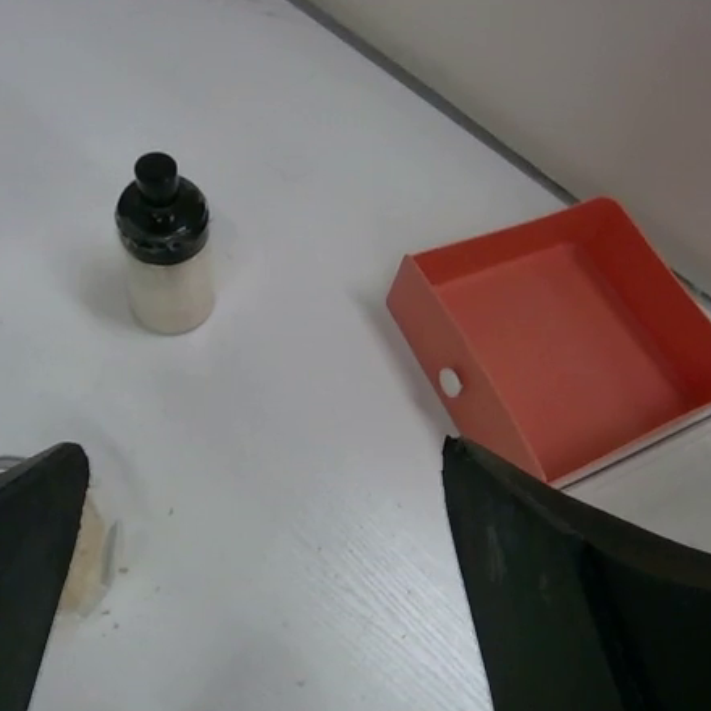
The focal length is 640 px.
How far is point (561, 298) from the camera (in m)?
0.527
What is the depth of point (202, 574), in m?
0.404
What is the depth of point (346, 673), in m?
0.388
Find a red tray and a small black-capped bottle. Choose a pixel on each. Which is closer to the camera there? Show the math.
Red tray: pixel (561, 343), depth ≈ 50.7 cm
Small black-capped bottle: pixel (162, 214), depth ≈ 38.2 cm
Compare the depths: 38.2 < 50.7
Closer to the camera: small black-capped bottle
